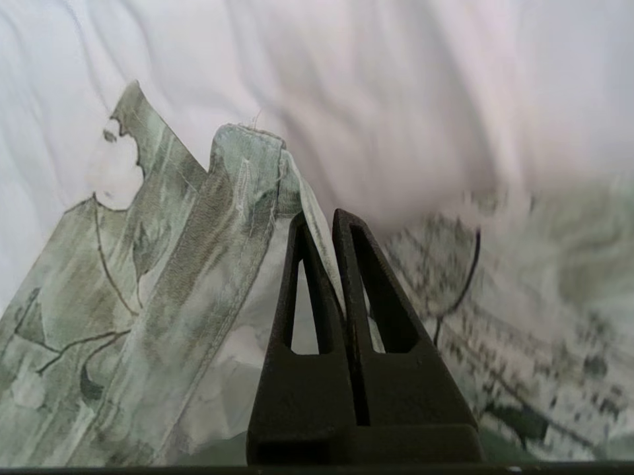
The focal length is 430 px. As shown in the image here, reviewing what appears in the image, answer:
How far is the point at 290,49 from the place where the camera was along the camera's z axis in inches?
7.58

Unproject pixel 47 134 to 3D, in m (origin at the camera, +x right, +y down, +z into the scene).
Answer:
(-0.210, -0.080, 0.318)

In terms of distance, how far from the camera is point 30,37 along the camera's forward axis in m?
0.283

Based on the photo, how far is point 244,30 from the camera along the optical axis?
206mm

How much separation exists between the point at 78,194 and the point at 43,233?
94mm

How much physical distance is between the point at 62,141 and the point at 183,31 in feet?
0.511

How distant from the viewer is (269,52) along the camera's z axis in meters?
0.198

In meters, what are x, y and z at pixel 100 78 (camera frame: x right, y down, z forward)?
(-0.141, -0.104, 0.268)

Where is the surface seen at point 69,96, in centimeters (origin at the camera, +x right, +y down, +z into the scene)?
(-17.4, -9.9, 28.8)

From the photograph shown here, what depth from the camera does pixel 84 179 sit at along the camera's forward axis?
0.314 metres

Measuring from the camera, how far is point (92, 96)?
10.93 inches

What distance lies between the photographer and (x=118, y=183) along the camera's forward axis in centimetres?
29.0

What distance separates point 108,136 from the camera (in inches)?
11.08

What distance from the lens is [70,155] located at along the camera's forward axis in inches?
12.39

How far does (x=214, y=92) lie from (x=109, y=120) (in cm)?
9.7

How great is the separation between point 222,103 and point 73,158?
0.524ft

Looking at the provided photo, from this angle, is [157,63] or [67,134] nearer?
[157,63]

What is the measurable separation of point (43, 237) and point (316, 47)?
0.331 meters

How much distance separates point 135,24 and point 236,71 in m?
0.077
